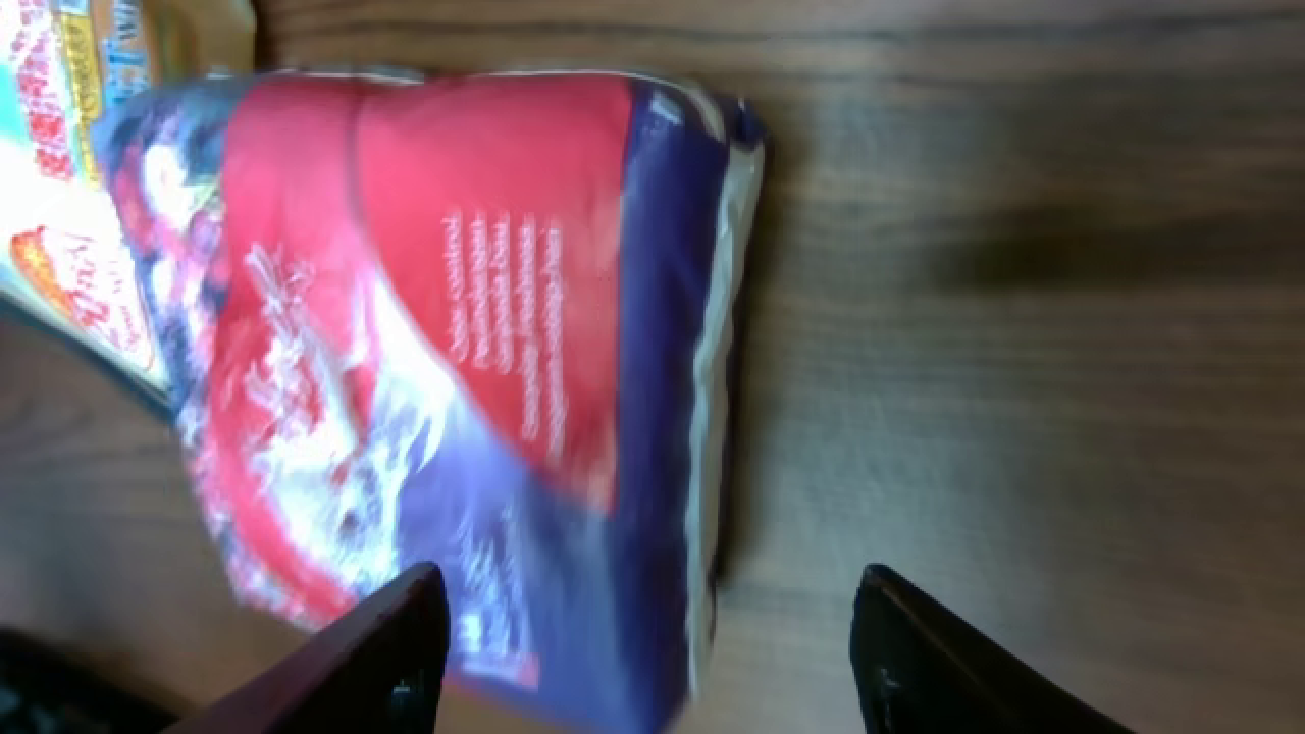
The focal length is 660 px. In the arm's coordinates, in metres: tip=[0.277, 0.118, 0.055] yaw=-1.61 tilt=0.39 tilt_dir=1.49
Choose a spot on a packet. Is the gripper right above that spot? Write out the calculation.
Packet: at (88, 49)
Where the gripper would land: (709, 496)
Gap right in the image ≈ -0.137 m
Gap up in the image ≈ 0.074 m
Image right, in the arm's axes = (cos(yaw), sin(yaw)) = (cos(-1.61), sin(-1.61)) = (-0.039, -0.999)
Image up, in the arm's axes = (-sin(yaw), cos(yaw)) = (0.999, -0.039)
Move = gap right · image right + gap up · image up = -0.137 · (-0.039, -0.999) + 0.074 · (0.999, -0.039) = (0.079, 0.134) m
Target = tip + move = (0.277, 0.118) + (0.079, 0.134) = (0.356, 0.252) m
Length of the move = √(0.079² + 0.134²) = 0.156 m
Lined up (within 0.02 m)? 0.156 ≥ 0.02, so no
